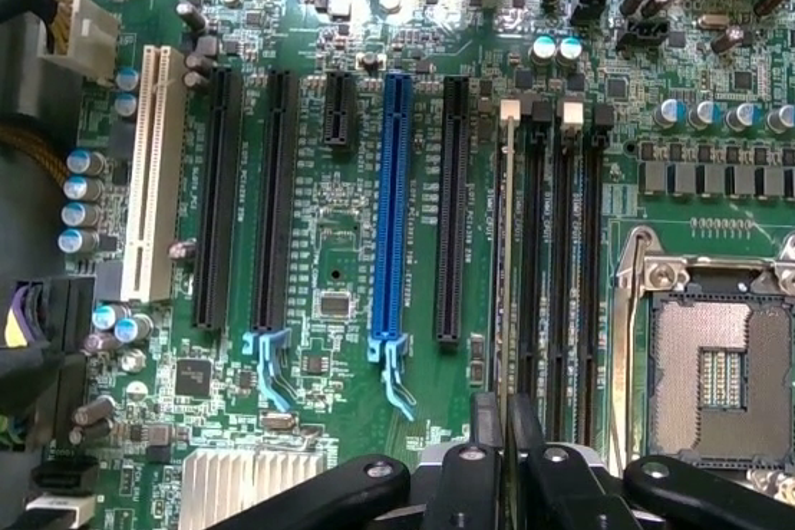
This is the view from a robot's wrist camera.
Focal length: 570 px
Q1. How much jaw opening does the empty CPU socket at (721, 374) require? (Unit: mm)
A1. Something like 47 mm.

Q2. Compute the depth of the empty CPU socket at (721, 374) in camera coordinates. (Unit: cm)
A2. Its depth is about 19 cm.

